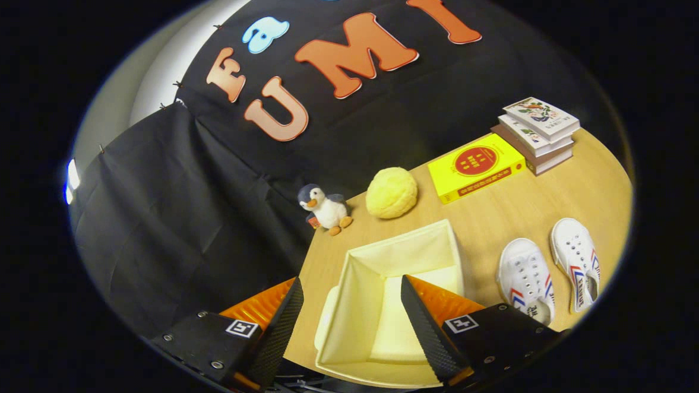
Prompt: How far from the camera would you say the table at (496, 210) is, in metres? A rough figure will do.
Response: 0.36

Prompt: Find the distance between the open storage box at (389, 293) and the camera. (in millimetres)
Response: 373

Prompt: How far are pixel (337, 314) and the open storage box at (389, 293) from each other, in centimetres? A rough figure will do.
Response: 16

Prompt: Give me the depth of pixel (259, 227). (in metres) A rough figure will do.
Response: 1.04

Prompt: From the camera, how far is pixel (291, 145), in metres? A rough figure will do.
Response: 0.88

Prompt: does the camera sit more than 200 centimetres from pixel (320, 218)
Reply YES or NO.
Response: NO

